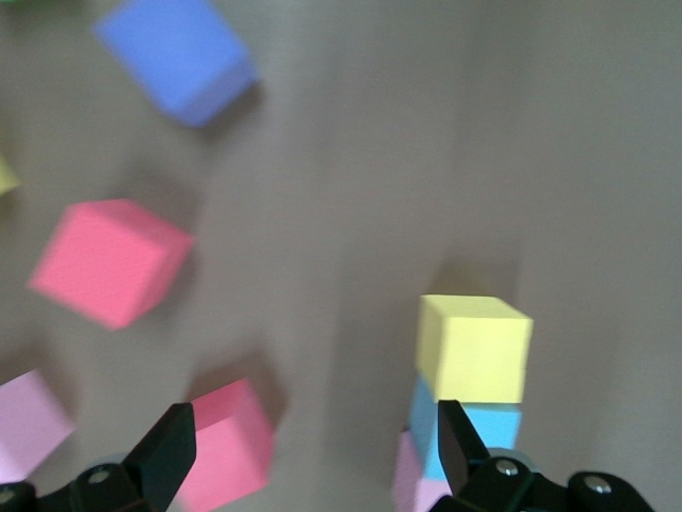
Q: Scanning the image from left to right, is the purple block at [34, 421] passed before the yellow block at [474, 338]?
A: Yes.
Q: With pixel rows counted downward from the top edge, which has the larger row number, the purple block at [34, 421] or the yellow block at [474, 338]?
A: The purple block.
Q: If the photo were rotated 180 degrees, which side of the yellow block at [474, 338] would the purple block at [34, 421] be on, right or left?
A: Right.
Q: If the screen darkens row by row starting at the bottom, which of the yellow block at [474, 338] or the purple block at [34, 421] goes dark first?
A: The purple block.
